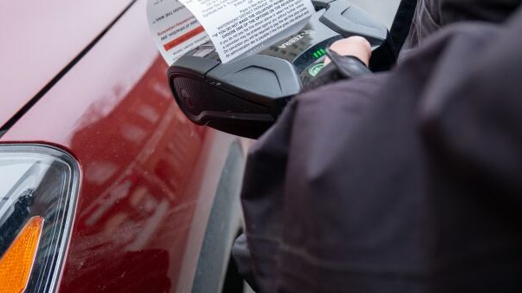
- distance camera to the black plastic casing: 23.0 inches.
- the parking ticket depth (from camera): 23.8 inches.
- straight-line distance the black plastic casing seen at (263,71) to the parking ticket seen at (228,6): 2.3 inches.
